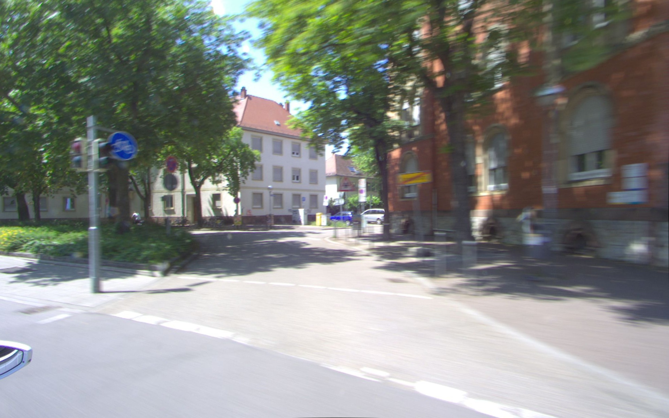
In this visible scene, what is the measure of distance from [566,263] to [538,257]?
9.10 ft

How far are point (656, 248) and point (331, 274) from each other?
7.40 m

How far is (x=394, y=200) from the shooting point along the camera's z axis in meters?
21.7

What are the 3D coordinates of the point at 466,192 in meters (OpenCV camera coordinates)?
(4.07, -0.69, 10.57)

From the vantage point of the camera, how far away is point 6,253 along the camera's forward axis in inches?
479

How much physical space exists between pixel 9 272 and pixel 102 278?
334cm

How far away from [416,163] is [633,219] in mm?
11961

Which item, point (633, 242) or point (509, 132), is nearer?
point (633, 242)

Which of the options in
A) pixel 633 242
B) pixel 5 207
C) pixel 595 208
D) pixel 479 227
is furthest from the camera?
pixel 5 207

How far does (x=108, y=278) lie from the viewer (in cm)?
846

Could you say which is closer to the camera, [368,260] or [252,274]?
[252,274]

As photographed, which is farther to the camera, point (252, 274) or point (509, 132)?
point (509, 132)

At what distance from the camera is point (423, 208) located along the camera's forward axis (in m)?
19.1

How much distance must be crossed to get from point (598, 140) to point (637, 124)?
1392 millimetres

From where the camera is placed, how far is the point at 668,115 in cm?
761

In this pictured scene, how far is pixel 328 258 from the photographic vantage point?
1144 cm

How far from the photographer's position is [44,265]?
10353mm

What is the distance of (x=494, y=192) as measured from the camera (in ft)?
46.6

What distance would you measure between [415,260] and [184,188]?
35966mm

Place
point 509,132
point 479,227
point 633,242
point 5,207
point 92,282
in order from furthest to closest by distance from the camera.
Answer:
point 5,207
point 479,227
point 509,132
point 633,242
point 92,282

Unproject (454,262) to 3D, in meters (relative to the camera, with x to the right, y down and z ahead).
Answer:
(3.31, 1.26, 9.46)

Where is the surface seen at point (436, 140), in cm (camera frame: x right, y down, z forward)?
(540, -384, 1814)

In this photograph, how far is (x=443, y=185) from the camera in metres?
17.7
